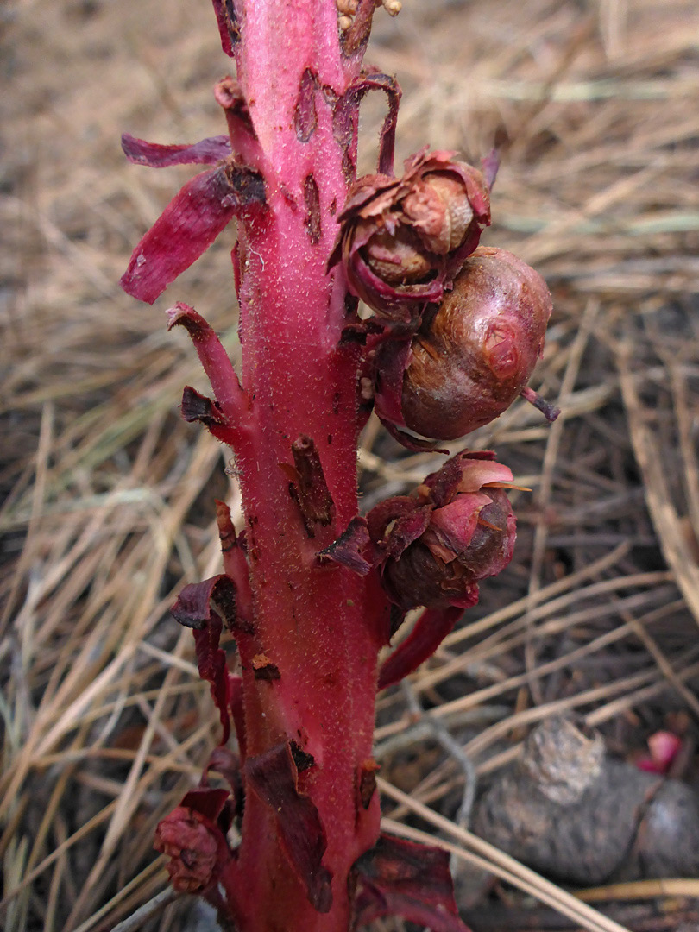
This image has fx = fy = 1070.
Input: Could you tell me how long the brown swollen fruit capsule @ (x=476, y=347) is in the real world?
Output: 16 mm
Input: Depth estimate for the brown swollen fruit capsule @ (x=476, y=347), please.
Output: 85 mm
